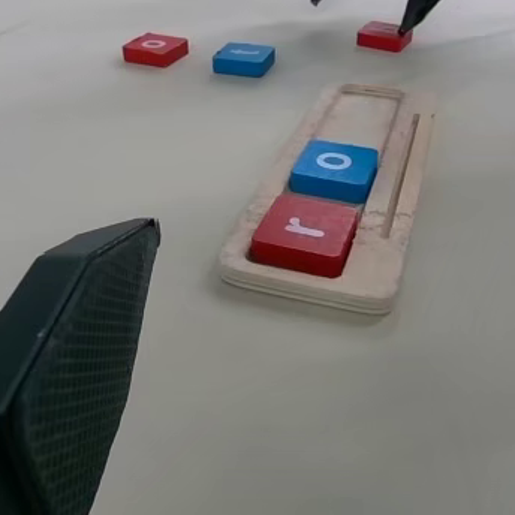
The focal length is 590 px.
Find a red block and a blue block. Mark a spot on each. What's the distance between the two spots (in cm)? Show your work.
Red block: at (306, 234), depth ≈ 18.7 cm
Blue block: at (333, 169), depth ≈ 22.3 cm
Difference in the image plane ≈ 2.5 cm
Depth difference = 22.3 - 18.7 = 3.6 cm
Straight-line distance = √(difference in the image plane² + depth difference²) = √(2.5² + 3.6²) = 4.4 cm
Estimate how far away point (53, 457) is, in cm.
6.2
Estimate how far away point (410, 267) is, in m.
0.194
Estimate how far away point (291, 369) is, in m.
0.157
